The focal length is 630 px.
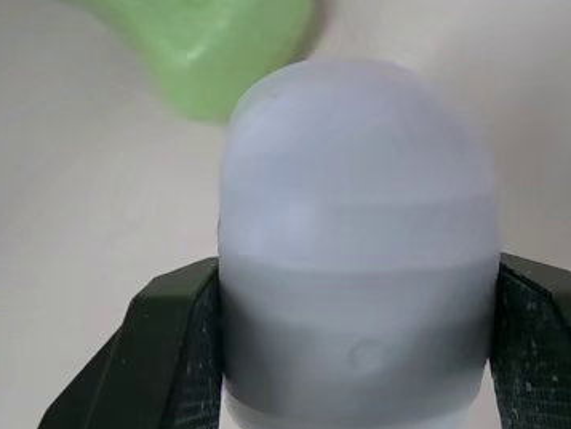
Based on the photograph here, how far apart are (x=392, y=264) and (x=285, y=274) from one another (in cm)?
1.4

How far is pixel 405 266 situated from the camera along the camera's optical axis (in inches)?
3.18

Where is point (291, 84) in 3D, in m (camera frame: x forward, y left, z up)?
(0.091, -0.001, 0.019)

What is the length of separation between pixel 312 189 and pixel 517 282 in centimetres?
3.0

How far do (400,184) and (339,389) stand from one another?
2.8 cm

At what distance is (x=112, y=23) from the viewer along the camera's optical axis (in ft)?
0.546

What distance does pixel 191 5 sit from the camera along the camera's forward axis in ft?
0.507

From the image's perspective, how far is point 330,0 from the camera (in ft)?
0.558

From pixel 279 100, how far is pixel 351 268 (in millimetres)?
27

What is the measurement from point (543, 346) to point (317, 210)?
0.032m

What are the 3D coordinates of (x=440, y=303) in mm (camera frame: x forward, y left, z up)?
(82, -20, -12)

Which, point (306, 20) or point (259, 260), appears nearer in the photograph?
point (259, 260)

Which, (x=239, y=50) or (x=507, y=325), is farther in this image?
(x=239, y=50)

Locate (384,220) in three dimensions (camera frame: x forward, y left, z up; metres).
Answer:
(0.081, -0.013, -0.001)

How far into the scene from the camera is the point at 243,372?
0.089 meters

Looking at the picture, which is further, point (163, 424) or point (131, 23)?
point (131, 23)

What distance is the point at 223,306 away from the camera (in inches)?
3.52

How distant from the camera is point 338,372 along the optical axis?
0.082 metres

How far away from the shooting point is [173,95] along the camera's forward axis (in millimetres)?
161

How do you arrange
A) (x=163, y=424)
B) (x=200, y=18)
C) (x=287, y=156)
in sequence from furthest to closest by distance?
(x=200, y=18) > (x=287, y=156) > (x=163, y=424)

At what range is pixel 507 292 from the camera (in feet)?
0.282

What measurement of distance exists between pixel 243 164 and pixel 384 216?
21 millimetres

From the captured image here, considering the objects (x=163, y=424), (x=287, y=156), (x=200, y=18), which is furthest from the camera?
(x=200, y=18)
